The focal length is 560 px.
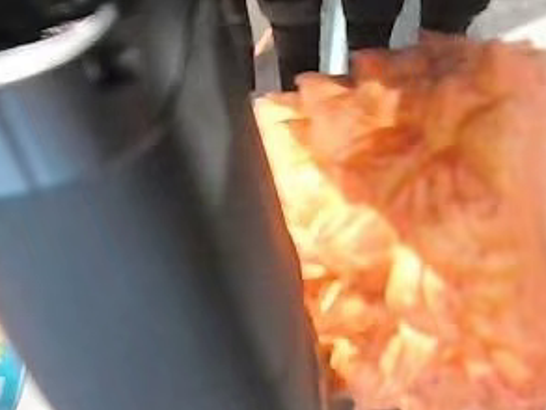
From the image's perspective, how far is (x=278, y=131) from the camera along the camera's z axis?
0.11 m

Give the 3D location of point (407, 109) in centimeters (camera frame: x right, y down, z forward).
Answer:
(2.5, -1.8, 10.2)

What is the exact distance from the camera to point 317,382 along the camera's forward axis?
0.323 ft

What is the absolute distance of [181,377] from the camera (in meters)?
0.07

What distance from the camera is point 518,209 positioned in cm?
9.5

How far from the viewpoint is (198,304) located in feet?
0.22

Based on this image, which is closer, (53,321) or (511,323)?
(53,321)

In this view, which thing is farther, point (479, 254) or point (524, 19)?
point (524, 19)

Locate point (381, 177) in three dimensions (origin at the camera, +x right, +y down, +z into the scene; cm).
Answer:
(2.0, -0.5, 10.3)

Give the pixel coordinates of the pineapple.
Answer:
(461,226)

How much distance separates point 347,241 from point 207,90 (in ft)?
0.17

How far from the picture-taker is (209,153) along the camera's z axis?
2.46 inches

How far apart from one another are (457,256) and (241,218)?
0.05m

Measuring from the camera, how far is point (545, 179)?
9.8 centimetres

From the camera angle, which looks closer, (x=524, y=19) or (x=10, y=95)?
(x=10, y=95)

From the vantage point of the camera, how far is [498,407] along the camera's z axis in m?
0.11

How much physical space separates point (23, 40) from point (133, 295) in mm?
29
